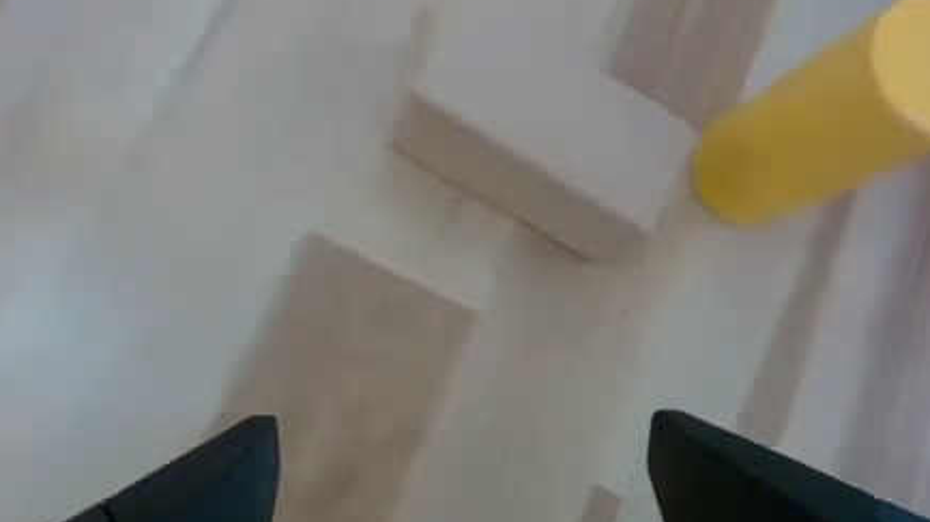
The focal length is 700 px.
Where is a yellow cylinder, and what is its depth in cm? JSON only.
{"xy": [896, 93], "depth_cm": 13.1}
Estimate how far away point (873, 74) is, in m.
0.132
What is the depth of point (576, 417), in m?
0.174
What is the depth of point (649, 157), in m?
0.155
